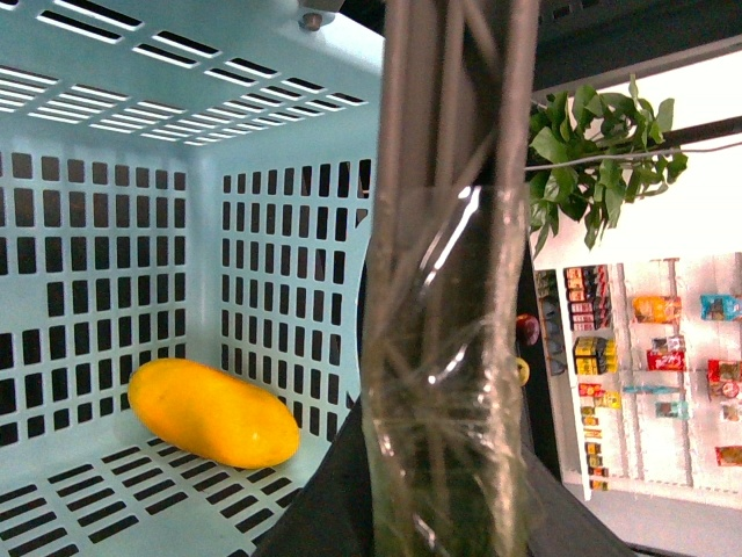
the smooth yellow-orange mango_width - 5.5 cm.
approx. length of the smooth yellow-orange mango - 12.4 cm.
